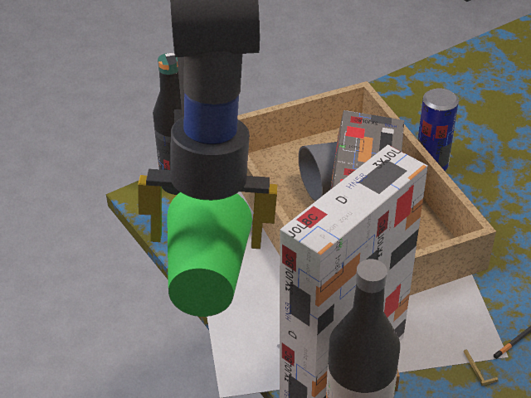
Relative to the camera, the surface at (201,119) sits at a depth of 0.822 meters.
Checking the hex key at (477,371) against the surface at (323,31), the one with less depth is the hex key at (477,371).
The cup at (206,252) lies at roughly 0.892 meters from the camera.
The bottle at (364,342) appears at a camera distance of 0.985 meters.
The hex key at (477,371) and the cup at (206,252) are 0.490 meters apart.
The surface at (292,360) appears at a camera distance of 1.114 meters.
